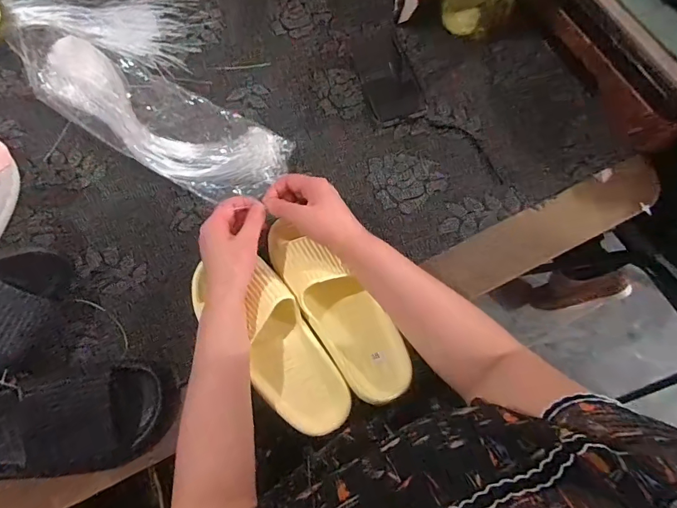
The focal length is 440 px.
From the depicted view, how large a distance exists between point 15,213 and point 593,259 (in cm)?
114.7

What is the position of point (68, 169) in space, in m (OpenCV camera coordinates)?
(-0.383, -0.120, 0.598)

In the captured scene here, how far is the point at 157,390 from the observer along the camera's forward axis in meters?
0.492

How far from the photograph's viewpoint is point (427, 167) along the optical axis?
0.620 metres

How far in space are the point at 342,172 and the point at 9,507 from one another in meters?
0.555

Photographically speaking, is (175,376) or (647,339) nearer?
(175,376)

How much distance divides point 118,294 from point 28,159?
255mm

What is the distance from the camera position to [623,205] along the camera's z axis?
0.606 meters

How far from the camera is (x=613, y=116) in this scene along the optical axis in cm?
64.5

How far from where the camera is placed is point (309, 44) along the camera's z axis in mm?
684

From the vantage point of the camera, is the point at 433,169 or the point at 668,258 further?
the point at 668,258

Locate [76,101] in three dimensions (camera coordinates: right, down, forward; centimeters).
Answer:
(-38.2, -22.2, 61.5)

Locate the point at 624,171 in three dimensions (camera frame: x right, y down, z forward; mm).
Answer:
(378, -110, 615)

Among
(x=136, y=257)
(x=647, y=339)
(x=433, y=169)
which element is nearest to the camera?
(x=136, y=257)

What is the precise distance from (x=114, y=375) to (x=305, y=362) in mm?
215

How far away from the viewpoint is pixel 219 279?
1.497ft

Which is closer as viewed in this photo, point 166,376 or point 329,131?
point 166,376

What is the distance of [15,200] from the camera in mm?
567

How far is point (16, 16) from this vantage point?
64.2 cm

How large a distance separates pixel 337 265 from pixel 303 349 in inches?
4.19

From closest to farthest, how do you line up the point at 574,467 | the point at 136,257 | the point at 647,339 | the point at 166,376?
1. the point at 574,467
2. the point at 166,376
3. the point at 136,257
4. the point at 647,339

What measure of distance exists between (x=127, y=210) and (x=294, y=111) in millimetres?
275

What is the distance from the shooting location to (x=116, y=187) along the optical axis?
590 millimetres
